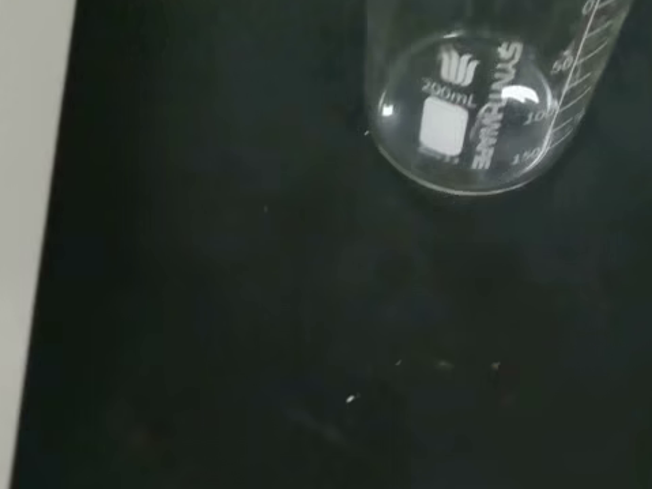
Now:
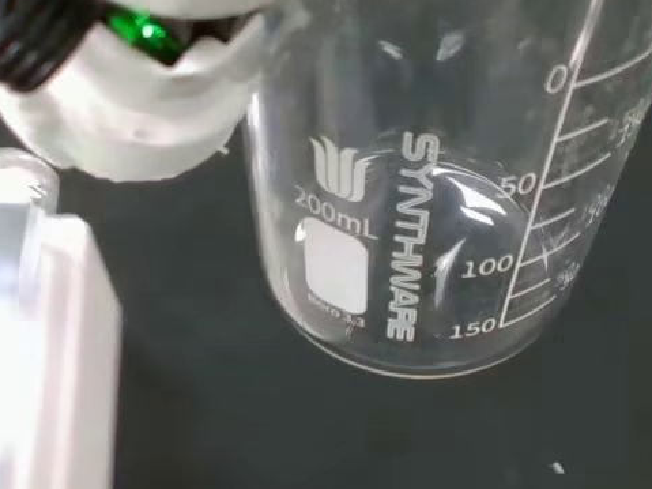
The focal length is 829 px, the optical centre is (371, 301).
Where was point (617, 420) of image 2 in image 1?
out of view
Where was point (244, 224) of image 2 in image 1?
out of view
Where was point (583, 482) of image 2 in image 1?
[607, 75]
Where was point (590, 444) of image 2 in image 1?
[623, 37]
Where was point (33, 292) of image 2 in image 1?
out of view
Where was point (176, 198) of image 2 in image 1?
out of view
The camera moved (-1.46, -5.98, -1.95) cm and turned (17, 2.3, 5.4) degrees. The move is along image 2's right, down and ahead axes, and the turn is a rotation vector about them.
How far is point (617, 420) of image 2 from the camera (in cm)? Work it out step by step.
In image 1: out of view, so can't triangulate
Estimated depth ≈ 30.5 cm
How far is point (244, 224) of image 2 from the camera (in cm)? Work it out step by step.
In image 1: out of view, so can't triangulate
Estimated depth ≈ 36.6 cm
